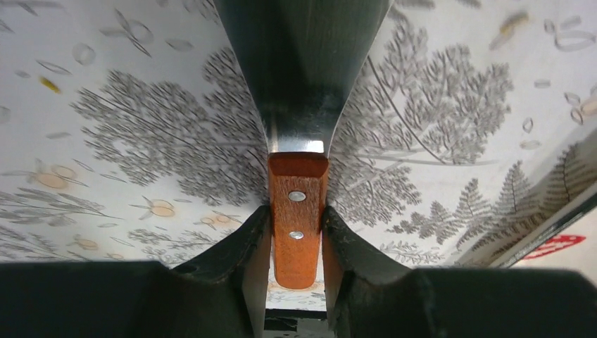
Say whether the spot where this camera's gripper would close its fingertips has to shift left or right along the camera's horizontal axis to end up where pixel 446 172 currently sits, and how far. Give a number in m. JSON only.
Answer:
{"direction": "right", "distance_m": 0.065}

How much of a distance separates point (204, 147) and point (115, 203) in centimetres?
6.5

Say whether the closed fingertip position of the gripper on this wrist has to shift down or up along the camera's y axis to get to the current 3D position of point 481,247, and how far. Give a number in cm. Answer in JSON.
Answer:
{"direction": "down", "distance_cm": 2.7}

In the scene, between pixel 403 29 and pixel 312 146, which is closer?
pixel 403 29

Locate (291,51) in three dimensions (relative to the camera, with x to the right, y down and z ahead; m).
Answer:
(-0.003, -0.034, 0.086)

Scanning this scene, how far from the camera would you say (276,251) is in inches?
6.00

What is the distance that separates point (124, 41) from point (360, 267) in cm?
8.9

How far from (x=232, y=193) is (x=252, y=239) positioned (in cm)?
4.9

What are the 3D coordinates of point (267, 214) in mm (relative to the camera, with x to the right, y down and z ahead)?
(-14, 17, 126)

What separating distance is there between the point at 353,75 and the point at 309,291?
0.636ft

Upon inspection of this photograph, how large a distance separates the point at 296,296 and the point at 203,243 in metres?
0.11

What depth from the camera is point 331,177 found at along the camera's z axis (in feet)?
0.43

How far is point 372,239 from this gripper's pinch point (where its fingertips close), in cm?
5.4

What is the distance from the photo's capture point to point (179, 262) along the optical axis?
198 millimetres

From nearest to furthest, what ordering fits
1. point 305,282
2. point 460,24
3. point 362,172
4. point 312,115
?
point 460,24 → point 312,115 → point 362,172 → point 305,282

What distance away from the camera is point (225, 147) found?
0.386ft

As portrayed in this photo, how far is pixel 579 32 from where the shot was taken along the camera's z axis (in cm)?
8.4

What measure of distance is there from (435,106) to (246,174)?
7.8 cm

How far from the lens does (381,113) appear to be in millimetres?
105

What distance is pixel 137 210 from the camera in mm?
151

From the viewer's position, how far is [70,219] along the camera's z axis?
0.16 meters

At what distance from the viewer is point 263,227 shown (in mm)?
110

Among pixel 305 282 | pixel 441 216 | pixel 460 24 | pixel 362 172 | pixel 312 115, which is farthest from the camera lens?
pixel 305 282

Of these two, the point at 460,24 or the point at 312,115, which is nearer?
the point at 460,24

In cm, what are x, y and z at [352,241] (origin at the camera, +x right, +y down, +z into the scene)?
(1.7, 2.2, 9.6)

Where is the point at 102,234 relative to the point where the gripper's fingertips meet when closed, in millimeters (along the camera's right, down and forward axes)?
(-110, 17, 21)
